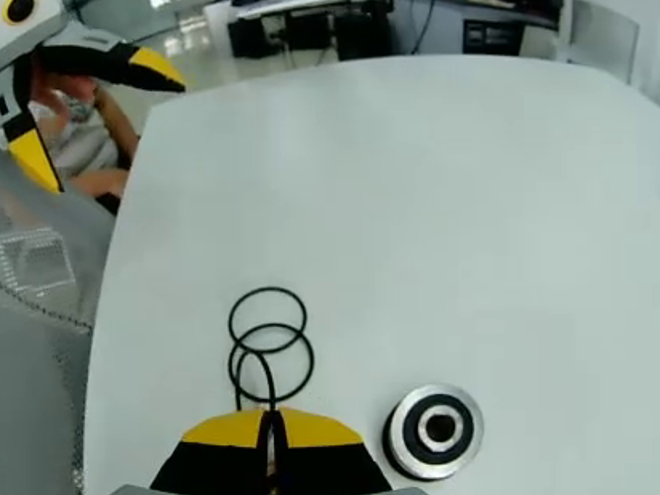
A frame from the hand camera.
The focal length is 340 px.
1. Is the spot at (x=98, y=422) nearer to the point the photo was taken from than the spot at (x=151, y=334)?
Yes
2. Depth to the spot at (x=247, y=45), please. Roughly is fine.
333 cm or so.
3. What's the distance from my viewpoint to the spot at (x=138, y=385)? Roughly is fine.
Around 15 cm.
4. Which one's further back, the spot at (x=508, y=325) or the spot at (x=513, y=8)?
The farther one is the spot at (x=513, y=8).
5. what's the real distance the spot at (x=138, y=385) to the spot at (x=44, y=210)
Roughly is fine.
Roughly 17 cm.
